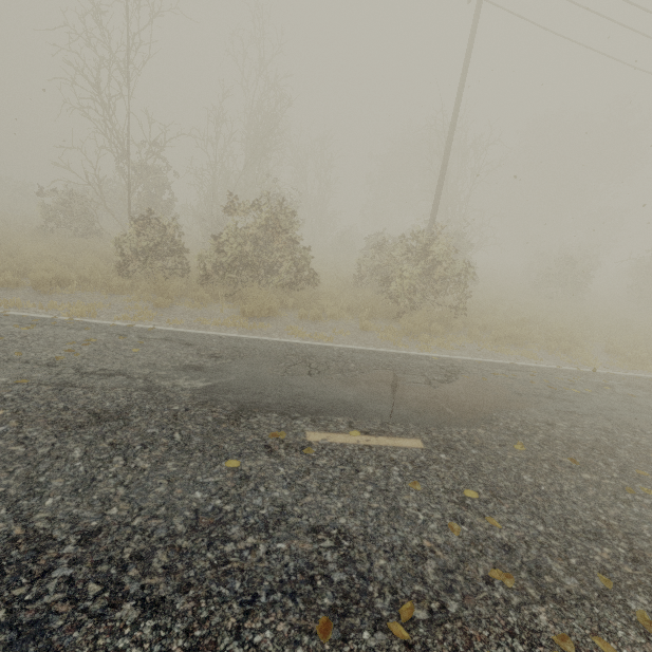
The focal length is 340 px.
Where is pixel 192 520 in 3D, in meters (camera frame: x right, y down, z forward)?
(-1.14, 1.67, 2.89)

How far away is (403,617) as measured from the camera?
2.41 meters

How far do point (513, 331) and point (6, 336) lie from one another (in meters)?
12.3

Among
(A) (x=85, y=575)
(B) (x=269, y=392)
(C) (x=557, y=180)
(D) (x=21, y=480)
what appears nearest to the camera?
(A) (x=85, y=575)

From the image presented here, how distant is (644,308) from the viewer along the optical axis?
19.7 m

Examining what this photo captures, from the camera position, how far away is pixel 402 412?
5072mm

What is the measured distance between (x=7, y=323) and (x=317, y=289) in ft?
32.3

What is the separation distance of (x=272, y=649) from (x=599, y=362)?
11049mm

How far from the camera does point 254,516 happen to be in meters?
3.01

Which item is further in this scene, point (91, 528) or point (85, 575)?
point (91, 528)

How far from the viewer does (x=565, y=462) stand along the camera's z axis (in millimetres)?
4435

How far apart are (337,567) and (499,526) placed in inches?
66.5

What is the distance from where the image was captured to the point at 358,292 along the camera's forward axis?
13256 mm

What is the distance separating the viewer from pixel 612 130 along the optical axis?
3387cm

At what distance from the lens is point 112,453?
3472 mm

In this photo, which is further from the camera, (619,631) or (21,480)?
(21,480)

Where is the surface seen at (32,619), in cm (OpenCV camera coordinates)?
(-185, 185, 211)

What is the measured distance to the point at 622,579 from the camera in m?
2.95

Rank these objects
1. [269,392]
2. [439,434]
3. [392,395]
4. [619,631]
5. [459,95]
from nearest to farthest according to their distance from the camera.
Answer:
[619,631] < [439,434] < [269,392] < [392,395] < [459,95]

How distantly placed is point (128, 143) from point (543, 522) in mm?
17114

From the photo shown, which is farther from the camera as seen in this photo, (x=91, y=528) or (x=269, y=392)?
(x=269, y=392)

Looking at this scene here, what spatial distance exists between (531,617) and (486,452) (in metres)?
2.00
